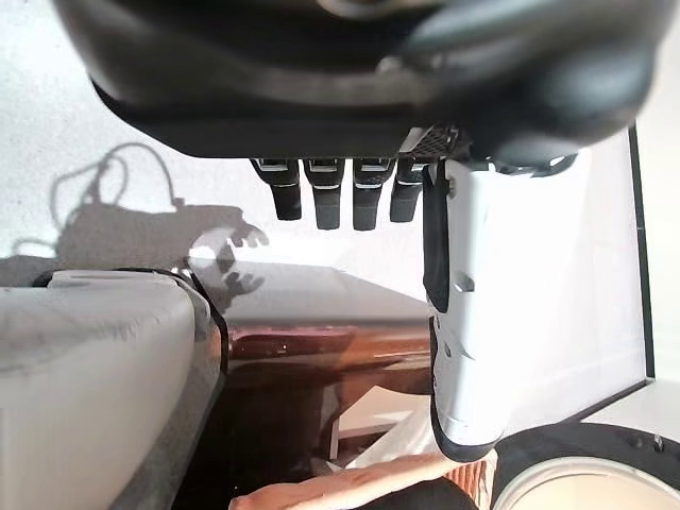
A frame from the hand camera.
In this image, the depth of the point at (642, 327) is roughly 105.9 centimeters.
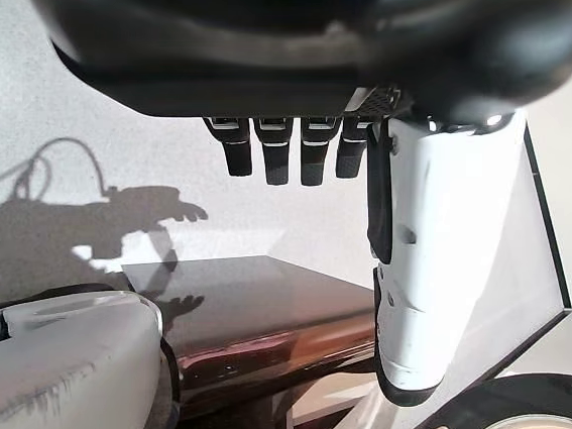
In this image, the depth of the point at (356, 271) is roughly 63.8 centimeters.
